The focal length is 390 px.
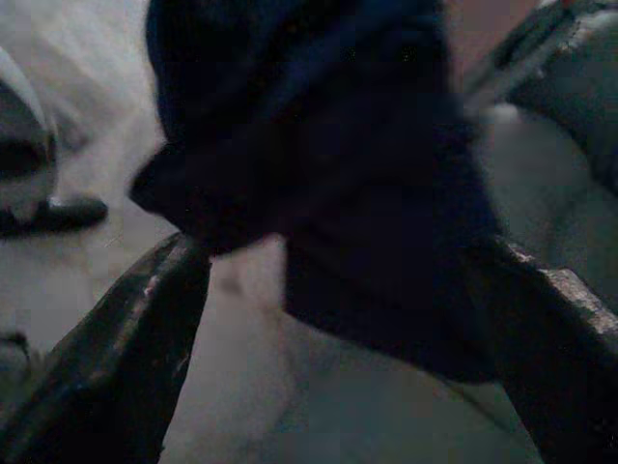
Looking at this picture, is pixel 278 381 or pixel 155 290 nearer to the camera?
pixel 155 290

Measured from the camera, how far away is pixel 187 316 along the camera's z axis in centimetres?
8.7

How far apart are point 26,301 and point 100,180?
25.8 cm

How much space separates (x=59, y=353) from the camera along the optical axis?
0.06 m

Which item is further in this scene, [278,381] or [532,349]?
[278,381]

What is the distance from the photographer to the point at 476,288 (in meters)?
0.10

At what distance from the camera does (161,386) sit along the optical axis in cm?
7.4

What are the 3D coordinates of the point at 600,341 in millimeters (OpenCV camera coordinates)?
(47, 18, 62)

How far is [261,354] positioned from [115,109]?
0.61 metres

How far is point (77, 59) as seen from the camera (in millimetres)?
855

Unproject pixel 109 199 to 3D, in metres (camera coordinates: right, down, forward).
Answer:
(-0.399, -0.060, 0.771)

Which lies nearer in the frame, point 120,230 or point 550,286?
point 550,286

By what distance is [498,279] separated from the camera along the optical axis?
86 millimetres

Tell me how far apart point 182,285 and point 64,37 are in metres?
1.04

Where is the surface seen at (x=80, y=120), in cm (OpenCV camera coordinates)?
(-47.8, -22.9, 80.6)

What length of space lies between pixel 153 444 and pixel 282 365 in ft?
2.42

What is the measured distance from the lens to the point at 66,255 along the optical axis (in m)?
0.71

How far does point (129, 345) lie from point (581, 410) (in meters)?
0.07

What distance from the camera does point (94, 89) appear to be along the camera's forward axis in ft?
2.76

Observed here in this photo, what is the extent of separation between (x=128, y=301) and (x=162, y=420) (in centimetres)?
2.8

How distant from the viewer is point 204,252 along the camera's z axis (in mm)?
97
